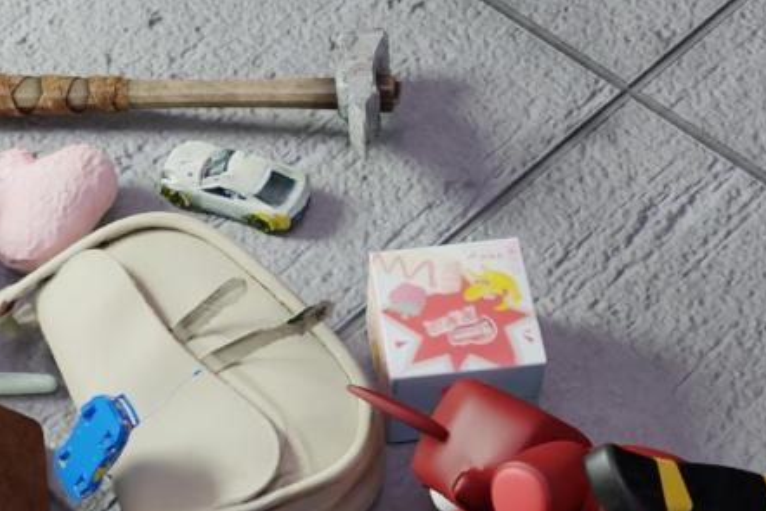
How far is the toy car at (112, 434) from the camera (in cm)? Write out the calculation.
Edges: (195, 367), (75, 501)
Physical size ≈ 10.4 cm
Apparent size = √((195 − 75)² + (501 − 367)²) = 180 px
Focal length ≈ 1590 px
Depth = focal length × physical size ÷ apparent size = 1590 × 10.4 ÷ 180 = 91.9 cm
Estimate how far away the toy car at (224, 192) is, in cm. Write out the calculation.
Edges: (160, 165), (307, 207)
Physical size ≈ 10.3 cm
Apparent size = √((307 − 160)² + (207 − 165)²) = 153 px
Depth = focal length × physical size ÷ apparent size = 1590 × 10.3 ÷ 153 = 107.0 cm
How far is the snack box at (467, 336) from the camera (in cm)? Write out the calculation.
Edges: (366, 324), (540, 325)
Physical size ≈ 10.6 cm
Apparent size = √((540 − 366)² + (325 − 324)²) = 174 px
Depth = focal length × physical size ÷ apparent size = 1590 × 10.6 ÷ 174 = 96.9 cm
